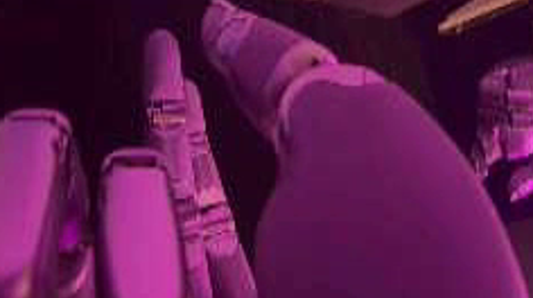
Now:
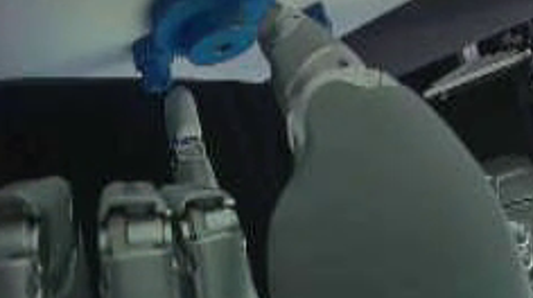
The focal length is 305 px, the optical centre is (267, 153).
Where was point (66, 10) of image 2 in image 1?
out of view
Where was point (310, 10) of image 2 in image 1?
out of view
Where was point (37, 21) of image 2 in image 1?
out of view
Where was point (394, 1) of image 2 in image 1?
out of view
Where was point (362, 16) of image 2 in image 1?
out of view
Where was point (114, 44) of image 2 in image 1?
out of view
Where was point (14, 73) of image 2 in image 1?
out of view
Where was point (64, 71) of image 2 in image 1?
out of view
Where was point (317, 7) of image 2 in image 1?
out of view
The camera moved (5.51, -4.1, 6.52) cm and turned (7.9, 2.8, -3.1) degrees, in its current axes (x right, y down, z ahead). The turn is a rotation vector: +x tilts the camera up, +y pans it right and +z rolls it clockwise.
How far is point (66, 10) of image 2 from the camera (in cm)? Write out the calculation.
Same point in image 1: out of view, so can't triangulate
Estimated depth ≈ 10.0 cm
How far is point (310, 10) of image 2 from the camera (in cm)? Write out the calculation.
Same point in image 1: out of view, so can't triangulate
Estimated depth ≈ 17.7 cm
